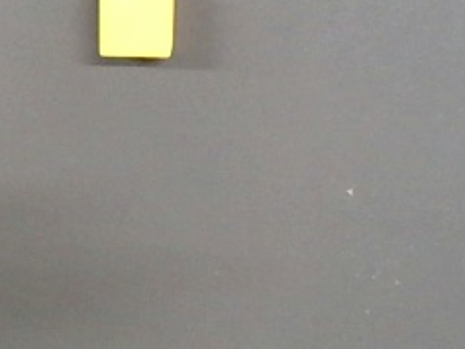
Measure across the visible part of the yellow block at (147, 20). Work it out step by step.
Physical span ≈ 5.0 cm
Edges: (101, 20), (173, 20)
Span in pixels = 173 - 101 = 72 px
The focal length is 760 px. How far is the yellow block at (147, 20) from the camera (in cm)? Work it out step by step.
Distance from the camera = focal length * physical span / span in pixels = 760 * 5.0 / 72 = 52.8 cm
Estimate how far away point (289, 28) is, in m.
0.568
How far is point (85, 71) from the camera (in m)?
0.586
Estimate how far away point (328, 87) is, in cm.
57.6
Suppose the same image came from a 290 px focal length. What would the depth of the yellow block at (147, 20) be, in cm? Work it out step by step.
Distance from the camera = focal length * physical span / span in pixels = 290 * 5.0 / 72 = 20.1 cm
